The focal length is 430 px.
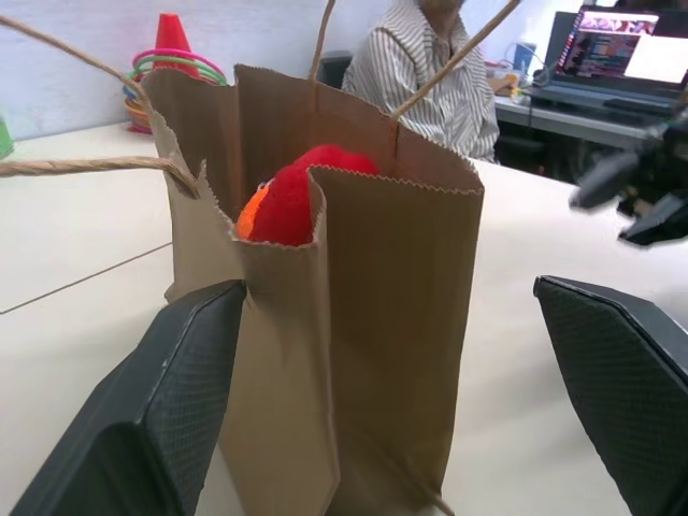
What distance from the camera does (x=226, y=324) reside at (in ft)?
0.28

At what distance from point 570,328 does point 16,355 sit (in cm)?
31.4

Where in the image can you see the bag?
[367, 324]

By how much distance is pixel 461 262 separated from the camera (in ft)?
0.38

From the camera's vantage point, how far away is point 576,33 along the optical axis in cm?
127.3

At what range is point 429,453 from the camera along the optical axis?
16.7 centimetres

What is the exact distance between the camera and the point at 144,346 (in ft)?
0.22

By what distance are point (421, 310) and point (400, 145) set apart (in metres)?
0.07

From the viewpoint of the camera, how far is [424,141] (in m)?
0.13

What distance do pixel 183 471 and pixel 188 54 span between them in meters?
0.75

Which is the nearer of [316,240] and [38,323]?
[316,240]

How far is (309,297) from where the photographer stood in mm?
93

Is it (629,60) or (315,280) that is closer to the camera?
(315,280)

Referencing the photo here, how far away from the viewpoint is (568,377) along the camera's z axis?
0.09 meters

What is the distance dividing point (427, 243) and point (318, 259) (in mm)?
37

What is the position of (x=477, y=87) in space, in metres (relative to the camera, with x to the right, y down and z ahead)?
(0.349, -0.437, 1.069)

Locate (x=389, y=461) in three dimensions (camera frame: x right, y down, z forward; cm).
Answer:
(2.0, 8.1, 17.1)

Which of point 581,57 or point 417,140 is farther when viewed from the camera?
point 581,57
